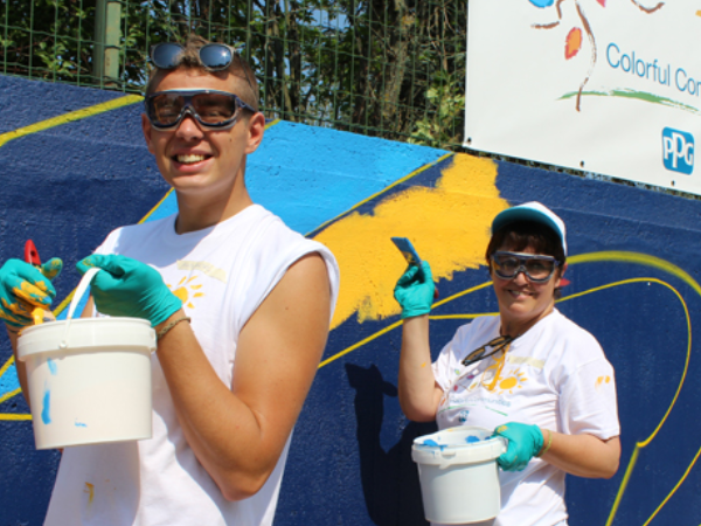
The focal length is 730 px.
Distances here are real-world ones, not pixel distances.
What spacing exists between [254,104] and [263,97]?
1601 mm

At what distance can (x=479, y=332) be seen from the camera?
2.71m

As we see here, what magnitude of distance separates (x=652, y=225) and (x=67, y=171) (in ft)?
10.8

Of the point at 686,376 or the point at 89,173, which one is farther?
the point at 686,376

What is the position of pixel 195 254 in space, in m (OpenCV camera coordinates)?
(-0.35, -0.02, 1.64)

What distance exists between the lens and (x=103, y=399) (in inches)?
53.7

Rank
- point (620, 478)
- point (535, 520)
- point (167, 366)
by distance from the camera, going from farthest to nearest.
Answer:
1. point (620, 478)
2. point (535, 520)
3. point (167, 366)

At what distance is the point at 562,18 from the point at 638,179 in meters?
1.05

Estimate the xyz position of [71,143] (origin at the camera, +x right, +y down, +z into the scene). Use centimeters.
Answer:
(-105, -45, 276)

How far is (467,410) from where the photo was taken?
93.6 inches

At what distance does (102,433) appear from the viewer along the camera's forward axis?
1354 millimetres

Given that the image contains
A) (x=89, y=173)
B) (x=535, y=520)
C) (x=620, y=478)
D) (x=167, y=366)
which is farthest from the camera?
(x=620, y=478)

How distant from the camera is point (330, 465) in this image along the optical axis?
121 inches

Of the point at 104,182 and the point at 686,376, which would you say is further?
the point at 686,376

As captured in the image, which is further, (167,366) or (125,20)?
(125,20)

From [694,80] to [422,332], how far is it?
2995 mm

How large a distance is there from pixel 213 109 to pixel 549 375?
1.35 metres

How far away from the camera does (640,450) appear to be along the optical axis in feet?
13.2

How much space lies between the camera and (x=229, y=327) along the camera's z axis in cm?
150

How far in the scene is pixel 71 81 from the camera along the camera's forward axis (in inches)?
126

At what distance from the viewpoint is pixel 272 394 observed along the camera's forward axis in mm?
1451

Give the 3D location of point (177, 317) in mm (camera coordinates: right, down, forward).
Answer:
(-331, 104, 1390)

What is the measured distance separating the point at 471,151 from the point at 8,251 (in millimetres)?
2345
